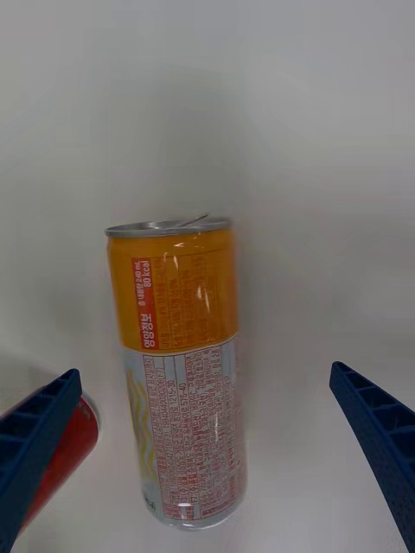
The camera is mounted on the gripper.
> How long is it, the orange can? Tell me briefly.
The overall length of the orange can works out to 13.7 cm.
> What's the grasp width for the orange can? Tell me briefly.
Width-wise, the orange can comes in at 4.5 cm.
